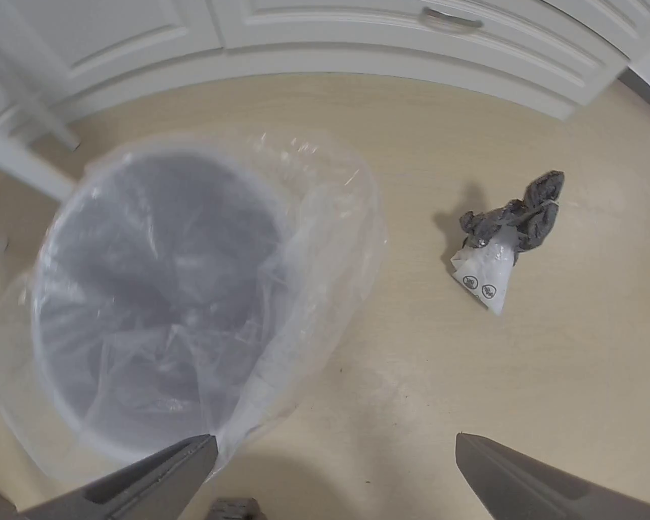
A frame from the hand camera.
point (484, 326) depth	37.5 centimetres
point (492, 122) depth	49.0 centimetres
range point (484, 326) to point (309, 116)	48.0 centimetres
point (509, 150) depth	47.1 centimetres
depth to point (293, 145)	45.7 centimetres
